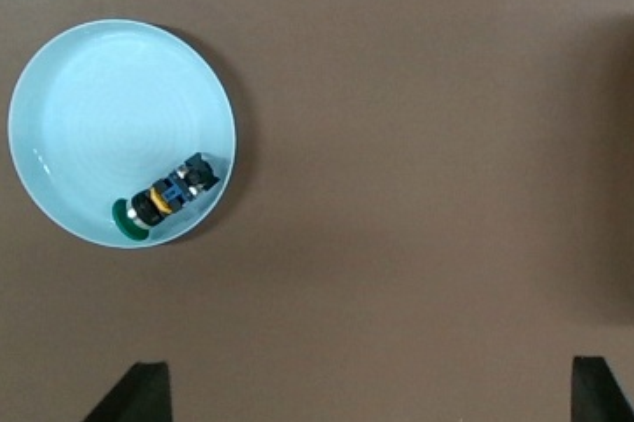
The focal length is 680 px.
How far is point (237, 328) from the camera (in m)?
0.577
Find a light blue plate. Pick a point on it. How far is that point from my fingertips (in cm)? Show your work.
Where the fingertips would meet: pixel (376, 370), depth: about 16.4 cm
Light blue plate: pixel (116, 102), depth: about 55.4 cm
Forward = object depth - fingertip depth = 55.4 - 16.4 = 39.0 cm
Right of the fingertips: about -23.7 cm
Down from the fingertips: about -7.2 cm
Distance = sqrt(forward^2 + right^2 + down^2) = sqrt(39.0^2 + (-23.7)^2 + (-7.2)^2) = 46.2 cm
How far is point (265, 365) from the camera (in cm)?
58.1
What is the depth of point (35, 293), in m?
0.580
